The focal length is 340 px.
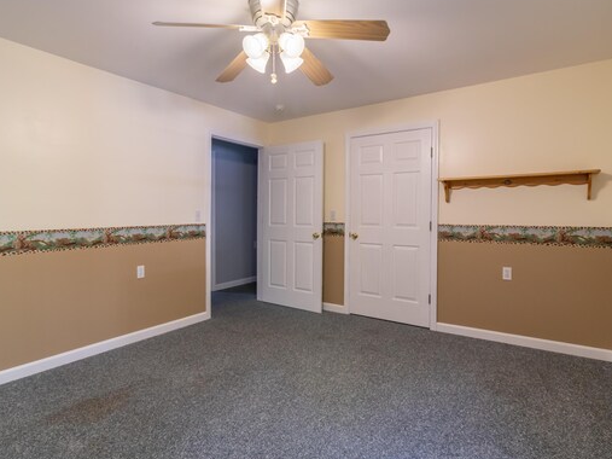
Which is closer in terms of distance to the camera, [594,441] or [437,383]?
[594,441]

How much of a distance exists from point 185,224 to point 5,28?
1.96 metres

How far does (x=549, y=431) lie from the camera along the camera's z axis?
183cm

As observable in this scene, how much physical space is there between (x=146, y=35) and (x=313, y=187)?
7.41 ft

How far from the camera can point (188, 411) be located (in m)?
2.00

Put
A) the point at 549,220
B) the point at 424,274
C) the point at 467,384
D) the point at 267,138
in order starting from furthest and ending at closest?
the point at 267,138
the point at 424,274
the point at 549,220
the point at 467,384

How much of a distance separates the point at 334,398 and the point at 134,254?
2165 millimetres

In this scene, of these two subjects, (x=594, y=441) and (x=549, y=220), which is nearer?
(x=594, y=441)

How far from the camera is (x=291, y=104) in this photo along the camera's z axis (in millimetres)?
3751

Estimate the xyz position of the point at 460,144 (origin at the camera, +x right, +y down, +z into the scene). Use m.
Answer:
(1.48, -0.81, 3.30)

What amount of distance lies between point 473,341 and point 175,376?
2.56 m

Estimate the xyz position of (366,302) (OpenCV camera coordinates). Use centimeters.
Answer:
(68, 82, 385)

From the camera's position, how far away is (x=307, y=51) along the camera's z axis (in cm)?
201

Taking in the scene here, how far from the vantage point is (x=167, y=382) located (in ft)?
7.68

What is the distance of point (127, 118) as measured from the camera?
304cm

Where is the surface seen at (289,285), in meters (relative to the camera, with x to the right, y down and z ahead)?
(-0.21, 0.70, 4.27)

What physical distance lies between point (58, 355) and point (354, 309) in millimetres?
2788

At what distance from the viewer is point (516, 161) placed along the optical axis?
10.0 ft

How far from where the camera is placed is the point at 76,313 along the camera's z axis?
8.95 ft

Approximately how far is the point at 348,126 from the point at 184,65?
1883 millimetres

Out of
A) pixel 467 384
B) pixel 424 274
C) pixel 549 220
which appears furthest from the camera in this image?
pixel 424 274

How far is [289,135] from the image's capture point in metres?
4.39
